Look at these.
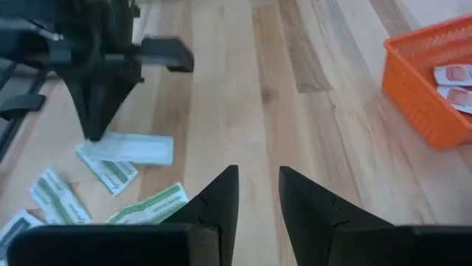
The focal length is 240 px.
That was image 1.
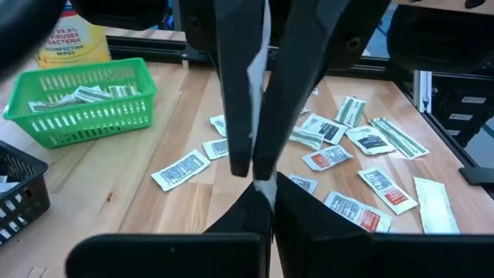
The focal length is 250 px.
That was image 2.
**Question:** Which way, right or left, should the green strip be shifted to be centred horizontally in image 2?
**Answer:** left

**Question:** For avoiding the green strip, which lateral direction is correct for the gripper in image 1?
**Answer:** right

